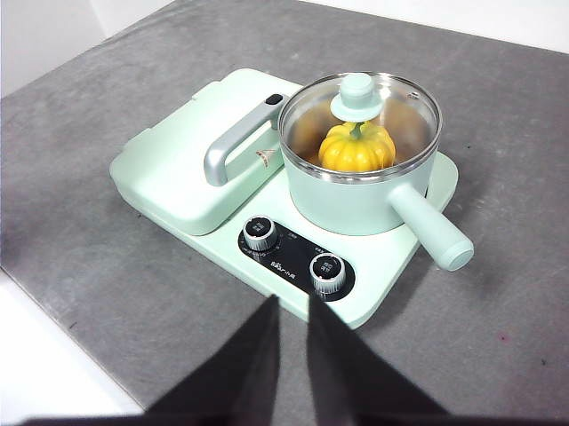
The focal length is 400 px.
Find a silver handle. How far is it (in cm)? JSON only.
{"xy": [268, 110], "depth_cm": 45.0}
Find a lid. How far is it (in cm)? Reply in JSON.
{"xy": [394, 102], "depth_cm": 42.2}
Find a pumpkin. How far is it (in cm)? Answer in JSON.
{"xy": [354, 146], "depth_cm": 42.2}
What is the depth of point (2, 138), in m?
0.694
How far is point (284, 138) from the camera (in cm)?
40.7
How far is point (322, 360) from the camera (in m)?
0.094
